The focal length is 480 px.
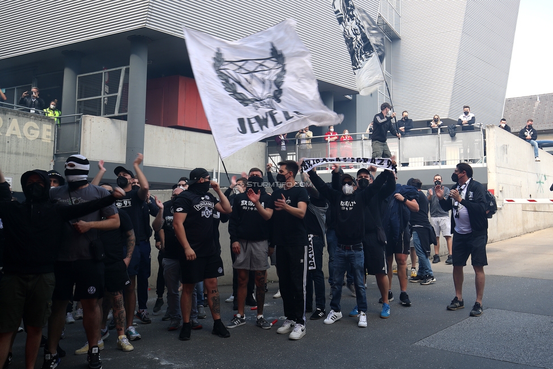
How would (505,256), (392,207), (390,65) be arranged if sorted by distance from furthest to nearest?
(390,65) → (505,256) → (392,207)

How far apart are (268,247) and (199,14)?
45.4 feet

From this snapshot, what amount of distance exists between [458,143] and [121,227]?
15.0m

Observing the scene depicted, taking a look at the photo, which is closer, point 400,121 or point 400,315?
point 400,315

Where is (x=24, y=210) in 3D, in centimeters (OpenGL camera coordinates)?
(-219, -23, -421)

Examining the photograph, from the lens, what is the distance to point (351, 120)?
86.6ft

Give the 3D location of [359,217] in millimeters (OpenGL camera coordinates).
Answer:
(1113, -437, -6500)

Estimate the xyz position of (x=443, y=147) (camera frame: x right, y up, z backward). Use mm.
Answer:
(6184, 1354, -17969)

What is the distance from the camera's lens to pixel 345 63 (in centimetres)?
2375

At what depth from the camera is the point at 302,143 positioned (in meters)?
19.2

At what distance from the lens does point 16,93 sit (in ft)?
73.4

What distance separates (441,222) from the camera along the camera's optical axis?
12250 millimetres

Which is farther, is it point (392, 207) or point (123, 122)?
point (123, 122)

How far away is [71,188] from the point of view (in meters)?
4.73

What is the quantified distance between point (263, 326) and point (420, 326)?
1956 millimetres

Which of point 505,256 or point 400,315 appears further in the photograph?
point 505,256

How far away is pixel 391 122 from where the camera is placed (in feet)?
42.5

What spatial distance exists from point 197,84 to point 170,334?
10.1 feet

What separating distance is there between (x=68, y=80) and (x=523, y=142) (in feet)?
60.6

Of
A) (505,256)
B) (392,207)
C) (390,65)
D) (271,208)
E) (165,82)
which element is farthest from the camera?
(390,65)

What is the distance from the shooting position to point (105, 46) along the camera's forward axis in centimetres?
1864

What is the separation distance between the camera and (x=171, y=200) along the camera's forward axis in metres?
7.11

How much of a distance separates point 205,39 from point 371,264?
12.3 ft
